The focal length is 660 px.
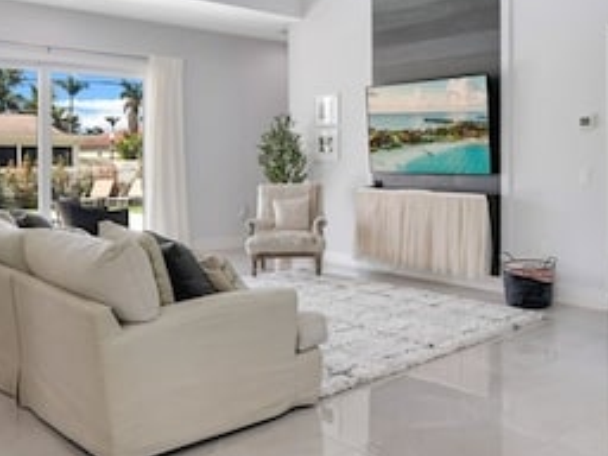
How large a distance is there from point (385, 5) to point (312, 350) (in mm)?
4341

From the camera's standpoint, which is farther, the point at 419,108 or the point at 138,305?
the point at 419,108

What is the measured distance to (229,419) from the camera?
3.16 metres

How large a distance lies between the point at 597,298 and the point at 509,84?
197 cm

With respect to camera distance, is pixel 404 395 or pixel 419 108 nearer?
pixel 404 395

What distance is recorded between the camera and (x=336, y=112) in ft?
24.3

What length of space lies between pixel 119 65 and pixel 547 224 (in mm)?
5307

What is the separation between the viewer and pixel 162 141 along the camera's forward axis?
8.37 metres

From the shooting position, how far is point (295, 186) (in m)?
7.14

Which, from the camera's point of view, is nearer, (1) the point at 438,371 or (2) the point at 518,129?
(1) the point at 438,371

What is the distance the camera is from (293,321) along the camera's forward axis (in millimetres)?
3314

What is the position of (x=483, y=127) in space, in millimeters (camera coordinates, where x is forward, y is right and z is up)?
(5663, 1600, 897)

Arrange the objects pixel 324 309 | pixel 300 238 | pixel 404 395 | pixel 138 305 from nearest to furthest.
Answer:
pixel 138 305
pixel 404 395
pixel 324 309
pixel 300 238

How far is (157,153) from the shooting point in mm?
8366

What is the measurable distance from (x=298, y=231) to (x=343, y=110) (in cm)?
144

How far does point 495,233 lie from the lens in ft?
18.8

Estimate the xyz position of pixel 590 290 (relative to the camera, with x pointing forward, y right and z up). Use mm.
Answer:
(5048, 2298, -514)

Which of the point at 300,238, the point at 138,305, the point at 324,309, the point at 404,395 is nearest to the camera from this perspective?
the point at 138,305

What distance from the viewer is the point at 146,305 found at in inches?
115

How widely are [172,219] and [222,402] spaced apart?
18.0 ft

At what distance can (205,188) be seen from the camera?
880cm

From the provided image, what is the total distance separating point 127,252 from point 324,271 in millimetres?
4587

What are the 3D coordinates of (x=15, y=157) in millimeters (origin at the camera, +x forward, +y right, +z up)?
(7764, -2915, 783)
